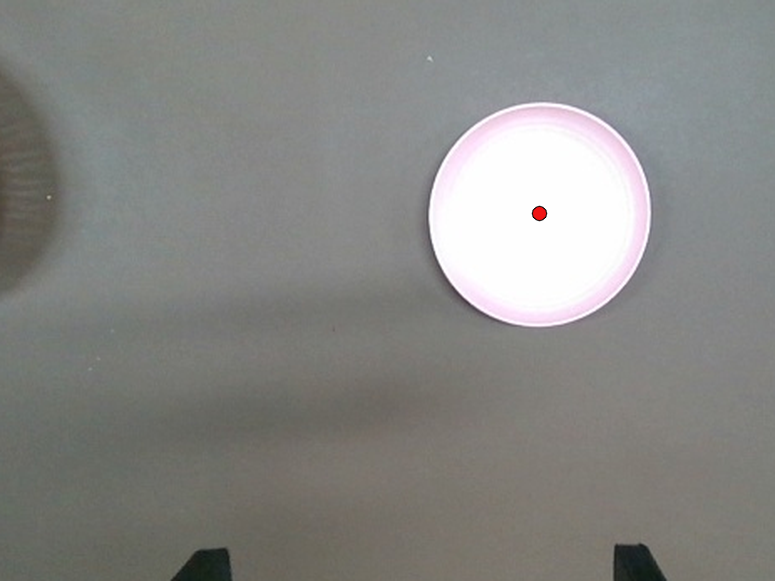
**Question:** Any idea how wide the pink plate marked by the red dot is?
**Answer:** 19.7 cm

